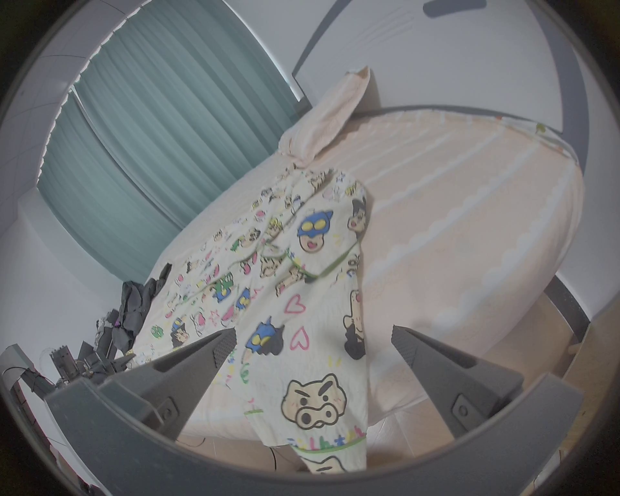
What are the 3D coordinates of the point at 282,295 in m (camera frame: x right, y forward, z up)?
(-0.031, 0.182, -0.053)

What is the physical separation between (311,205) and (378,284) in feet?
0.640

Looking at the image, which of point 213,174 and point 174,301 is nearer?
point 174,301

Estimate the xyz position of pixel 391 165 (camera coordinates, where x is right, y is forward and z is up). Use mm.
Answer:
(152, 273, 154)

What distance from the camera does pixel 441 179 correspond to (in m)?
0.190

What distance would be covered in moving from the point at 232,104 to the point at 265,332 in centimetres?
178.7

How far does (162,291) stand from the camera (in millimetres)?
543

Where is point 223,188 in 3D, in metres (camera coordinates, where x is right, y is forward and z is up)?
(-0.856, 1.505, 0.599)

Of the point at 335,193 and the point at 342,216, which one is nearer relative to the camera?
the point at 342,216

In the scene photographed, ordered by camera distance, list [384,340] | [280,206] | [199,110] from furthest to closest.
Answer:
[199,110]
[280,206]
[384,340]

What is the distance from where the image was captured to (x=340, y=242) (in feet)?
0.633

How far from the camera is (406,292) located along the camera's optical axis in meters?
0.135

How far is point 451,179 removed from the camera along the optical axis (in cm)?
18.0

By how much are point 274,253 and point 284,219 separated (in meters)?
0.085

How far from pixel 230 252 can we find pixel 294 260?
238 mm

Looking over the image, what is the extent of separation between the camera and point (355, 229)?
19.9 centimetres

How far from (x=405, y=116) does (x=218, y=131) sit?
1.537 m

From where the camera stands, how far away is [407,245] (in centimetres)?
16.2

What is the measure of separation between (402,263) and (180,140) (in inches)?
74.45

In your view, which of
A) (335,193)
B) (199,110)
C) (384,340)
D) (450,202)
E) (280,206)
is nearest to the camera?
(384,340)

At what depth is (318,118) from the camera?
18.96 inches

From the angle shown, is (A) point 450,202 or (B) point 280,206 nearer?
(A) point 450,202

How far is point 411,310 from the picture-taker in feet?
0.403
